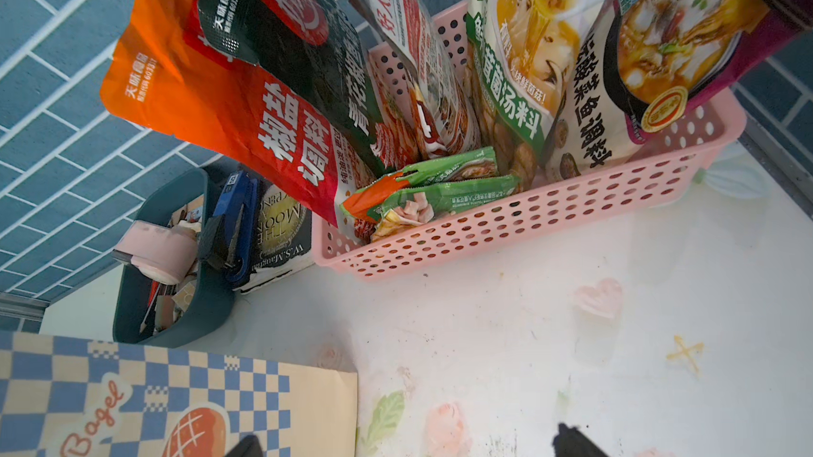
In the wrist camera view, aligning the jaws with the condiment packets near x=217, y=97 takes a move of 11.9cm left and 8.3cm up.
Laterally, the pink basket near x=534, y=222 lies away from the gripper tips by 11.9cm right.
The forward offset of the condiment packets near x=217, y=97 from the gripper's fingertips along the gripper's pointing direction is 16.2cm.
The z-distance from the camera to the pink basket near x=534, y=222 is 29.6cm.
